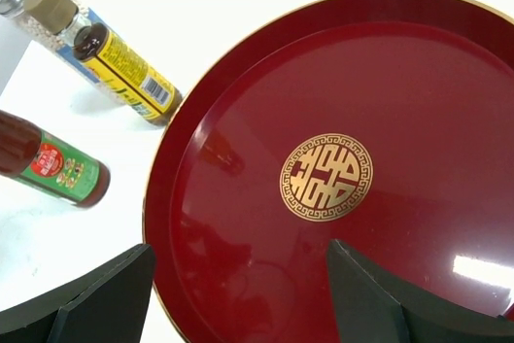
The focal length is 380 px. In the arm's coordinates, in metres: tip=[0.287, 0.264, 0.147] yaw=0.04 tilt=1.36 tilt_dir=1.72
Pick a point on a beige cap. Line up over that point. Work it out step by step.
Beige cap: pixel (47, 3)
Where the gripper would land: (332, 305)
Error right in the picture ≈ -0.141 m
Error up in the picture ≈ 0.198 m
Picture right, in the arm's axes = (cos(yaw), sin(yaw)) = (cos(0.04), sin(0.04)) = (0.999, 0.040)
Picture up, in the arm's axes = (-sin(yaw), cos(yaw)) = (-0.040, 0.999)
Move = error right × picture right + error up × picture up = -0.141 × (0.999, 0.040) + 0.198 × (-0.040, 0.999) = (-0.149, 0.192) m
New position = tip + move = (0.287, 0.264) + (-0.149, 0.192) = (0.138, 0.456) m
Distance to move = √((-0.149)² + 0.192²) = 0.243 m
Lined up before moving (within 0.02 m)? 0.243 ≥ 0.02, so no
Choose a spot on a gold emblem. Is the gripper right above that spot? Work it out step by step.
Gold emblem: pixel (326, 173)
Where the gripper would land: (332, 305)
Error right in the picture ≈ 0.007 m
Error up in the picture ≈ 0.096 m
Picture right, in the arm's axes = (cos(yaw), sin(yaw)) = (cos(0.04), sin(0.04)) = (0.999, 0.040)
Picture up, in the arm's axes = (-sin(yaw), cos(yaw)) = (-0.040, 0.999)
Move = error right × picture right + error up × picture up = 0.007 × (0.999, 0.040) + 0.096 × (-0.040, 0.999) = (0.003, 0.096) m
New position = tip + move = (0.287, 0.264) + (0.003, 0.096) = (0.290, 0.360) m
Distance to move = √(0.003² + 0.096²) = 0.096 m
Lined up (within 0.02 m)? 0.096 ≥ 0.02, so no
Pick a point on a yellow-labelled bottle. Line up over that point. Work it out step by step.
Yellow-labelled bottle: pixel (100, 51)
Where the gripper would land: (332, 305)
Error right in the picture ≈ -0.138 m
Error up in the picture ≈ 0.196 m
Picture right, in the arm's axes = (cos(yaw), sin(yaw)) = (cos(0.04), sin(0.04)) = (0.999, 0.040)
Picture up, in the arm's axes = (-sin(yaw), cos(yaw)) = (-0.040, 0.999)
Move = error right × picture right + error up × picture up = -0.138 × (0.999, 0.040) + 0.196 × (-0.040, 0.999) = (-0.146, 0.190) m
New position = tip + move = (0.287, 0.264) + (-0.146, 0.190) = (0.141, 0.454) m
Distance to move = √((-0.146)² + 0.190²) = 0.240 m
Lined up before moving (within 0.02 m)? 0.240 ≥ 0.02, so no
